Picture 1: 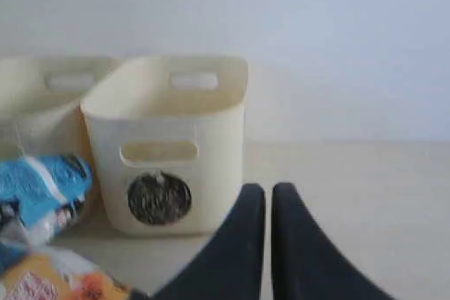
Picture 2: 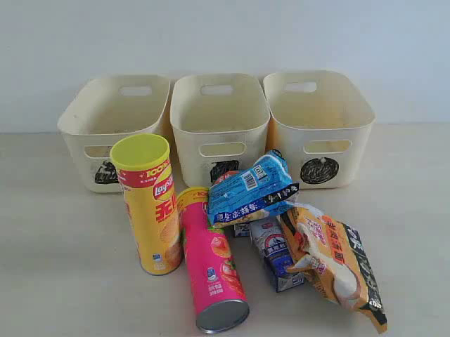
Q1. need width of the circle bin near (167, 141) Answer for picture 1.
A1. 159 millimeters.

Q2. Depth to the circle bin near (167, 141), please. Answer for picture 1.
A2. 441 millimeters.

